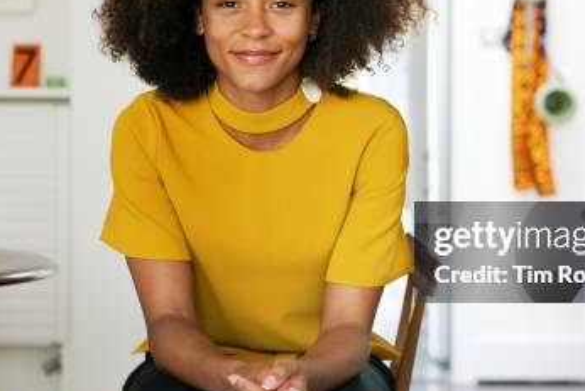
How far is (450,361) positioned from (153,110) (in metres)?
3.79

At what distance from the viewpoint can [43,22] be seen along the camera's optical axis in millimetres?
4072

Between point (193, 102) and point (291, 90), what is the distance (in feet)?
0.49

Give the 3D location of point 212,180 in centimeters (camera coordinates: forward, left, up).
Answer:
(175, 12, 2)

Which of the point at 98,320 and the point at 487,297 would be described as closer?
the point at 98,320

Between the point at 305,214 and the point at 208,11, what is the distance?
33 centimetres

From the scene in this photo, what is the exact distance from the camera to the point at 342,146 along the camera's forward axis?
1.75m

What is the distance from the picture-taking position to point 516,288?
5.39 metres

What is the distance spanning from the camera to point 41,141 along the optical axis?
3896 mm

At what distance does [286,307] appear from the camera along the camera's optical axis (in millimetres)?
1755

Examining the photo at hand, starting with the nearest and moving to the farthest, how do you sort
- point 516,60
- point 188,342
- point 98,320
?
point 188,342, point 98,320, point 516,60

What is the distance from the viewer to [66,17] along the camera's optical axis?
13.3 ft

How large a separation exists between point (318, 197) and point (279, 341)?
0.22 m

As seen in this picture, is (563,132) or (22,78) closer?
(22,78)

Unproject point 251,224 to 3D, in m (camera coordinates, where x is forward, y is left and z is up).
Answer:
(1.74, 0.06, -0.04)

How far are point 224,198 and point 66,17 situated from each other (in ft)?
8.17

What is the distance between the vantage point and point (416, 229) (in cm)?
319

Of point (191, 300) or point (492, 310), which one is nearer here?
point (191, 300)

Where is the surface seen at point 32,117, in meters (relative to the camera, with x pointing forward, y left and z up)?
(3.90, 0.84, 0.25)

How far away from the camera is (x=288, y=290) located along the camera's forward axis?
5.75 ft

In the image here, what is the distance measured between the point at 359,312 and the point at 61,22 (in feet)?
8.64

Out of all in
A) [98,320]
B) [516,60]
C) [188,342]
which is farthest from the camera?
[516,60]

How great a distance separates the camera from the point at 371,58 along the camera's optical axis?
1853 mm
